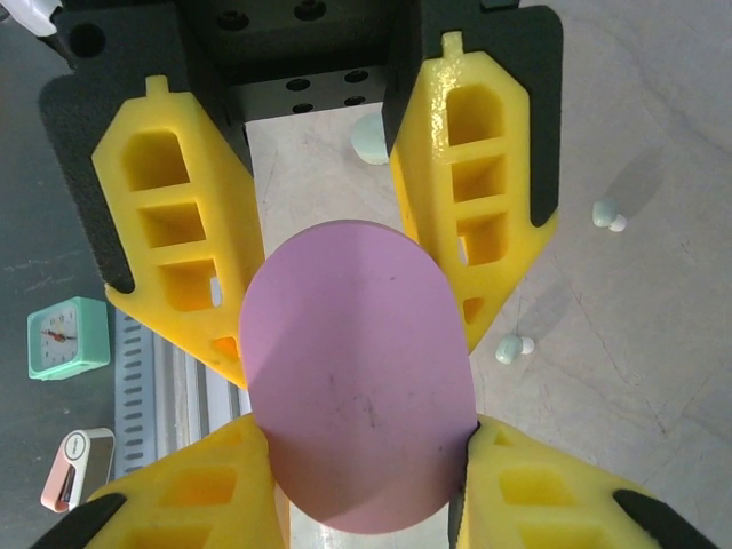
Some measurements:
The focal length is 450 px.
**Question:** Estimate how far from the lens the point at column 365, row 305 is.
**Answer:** 76 mm.

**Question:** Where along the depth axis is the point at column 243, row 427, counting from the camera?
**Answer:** 82 mm.

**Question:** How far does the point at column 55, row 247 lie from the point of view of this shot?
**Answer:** 455 mm.

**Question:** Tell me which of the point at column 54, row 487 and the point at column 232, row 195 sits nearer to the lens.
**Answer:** The point at column 232, row 195.

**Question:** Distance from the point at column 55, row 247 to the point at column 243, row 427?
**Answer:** 476 mm.

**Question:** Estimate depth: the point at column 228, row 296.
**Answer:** 87 mm.

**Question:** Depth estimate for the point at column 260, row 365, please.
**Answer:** 78 mm.

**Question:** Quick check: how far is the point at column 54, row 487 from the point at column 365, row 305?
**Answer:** 407 mm.

